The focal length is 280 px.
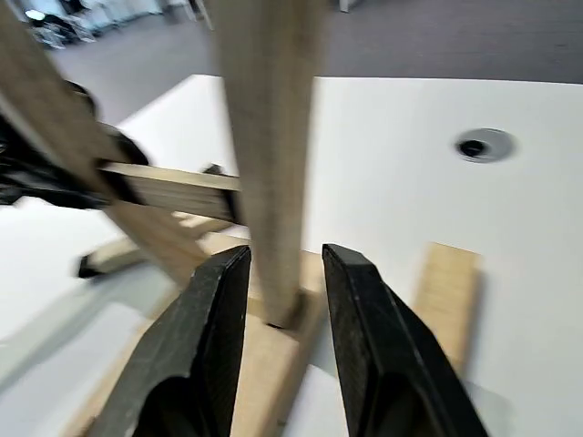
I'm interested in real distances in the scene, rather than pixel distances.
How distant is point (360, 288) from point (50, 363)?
34.5 centimetres

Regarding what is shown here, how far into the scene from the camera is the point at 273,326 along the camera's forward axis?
201mm

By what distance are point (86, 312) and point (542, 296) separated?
412mm

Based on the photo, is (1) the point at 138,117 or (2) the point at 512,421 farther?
(1) the point at 138,117

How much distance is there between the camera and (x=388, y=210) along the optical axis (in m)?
0.267

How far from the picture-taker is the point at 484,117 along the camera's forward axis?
12.26 inches

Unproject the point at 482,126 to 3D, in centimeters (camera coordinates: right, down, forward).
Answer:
(21.2, -12.0, 30.5)

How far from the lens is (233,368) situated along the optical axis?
0.074 meters

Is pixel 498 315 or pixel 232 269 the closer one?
pixel 232 269

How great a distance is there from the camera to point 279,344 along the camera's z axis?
7.60 inches

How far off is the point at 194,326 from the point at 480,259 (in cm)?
22.8

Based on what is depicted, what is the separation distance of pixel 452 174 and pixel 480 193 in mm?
34

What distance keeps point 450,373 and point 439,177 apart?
0.875 feet

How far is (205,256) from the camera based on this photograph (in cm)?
24.9

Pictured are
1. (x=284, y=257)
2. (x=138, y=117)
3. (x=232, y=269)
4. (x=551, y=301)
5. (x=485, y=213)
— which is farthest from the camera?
(x=138, y=117)

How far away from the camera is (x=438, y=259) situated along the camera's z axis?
0.203 meters

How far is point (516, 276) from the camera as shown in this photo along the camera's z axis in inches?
7.87

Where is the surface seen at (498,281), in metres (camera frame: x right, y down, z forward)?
(0.152, 0.034, 0.201)

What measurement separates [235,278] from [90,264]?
326mm

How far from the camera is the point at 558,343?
16.9 cm

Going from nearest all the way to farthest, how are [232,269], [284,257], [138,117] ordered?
[232,269] → [284,257] → [138,117]

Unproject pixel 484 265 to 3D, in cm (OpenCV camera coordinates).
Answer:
(14.8, 2.3, 21.1)

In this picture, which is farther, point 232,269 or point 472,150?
point 472,150
